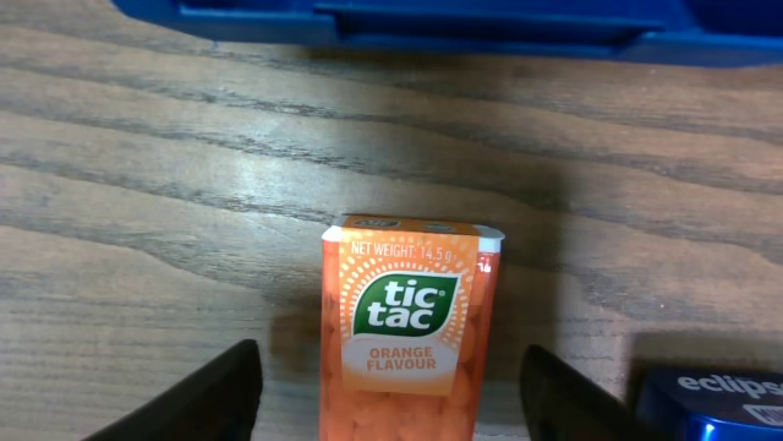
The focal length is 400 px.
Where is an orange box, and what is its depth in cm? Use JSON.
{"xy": [409, 267], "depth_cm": 8.4}
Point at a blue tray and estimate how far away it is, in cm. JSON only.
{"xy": [694, 32], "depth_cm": 5.3}
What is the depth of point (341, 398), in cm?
9.1
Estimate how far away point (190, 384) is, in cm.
7.5
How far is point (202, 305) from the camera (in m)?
0.101
